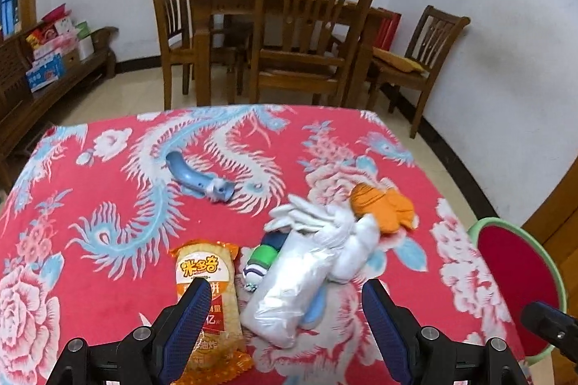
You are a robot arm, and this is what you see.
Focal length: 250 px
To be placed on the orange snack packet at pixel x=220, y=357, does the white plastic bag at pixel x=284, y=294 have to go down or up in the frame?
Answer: Down.
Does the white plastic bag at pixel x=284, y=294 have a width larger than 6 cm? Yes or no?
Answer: No.
